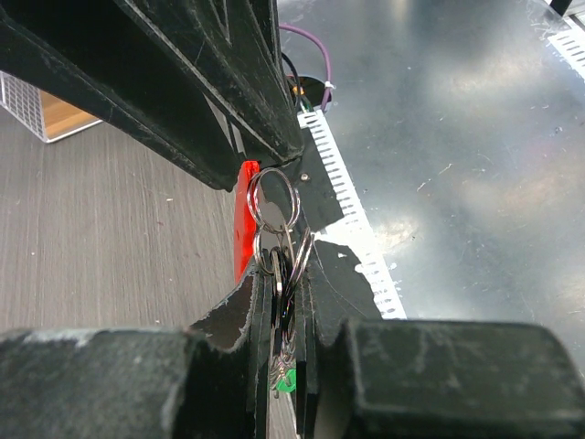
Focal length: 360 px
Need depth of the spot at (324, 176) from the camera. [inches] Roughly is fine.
About 18 in.
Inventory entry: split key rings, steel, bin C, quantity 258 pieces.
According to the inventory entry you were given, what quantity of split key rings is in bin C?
258 pieces
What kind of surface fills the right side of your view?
A shiny grey tabletop
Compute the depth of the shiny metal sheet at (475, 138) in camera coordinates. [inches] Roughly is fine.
About 18 in.
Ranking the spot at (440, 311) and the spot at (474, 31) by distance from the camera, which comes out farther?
The spot at (474, 31).
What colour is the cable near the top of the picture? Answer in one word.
Purple
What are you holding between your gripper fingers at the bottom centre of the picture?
Metal key rings
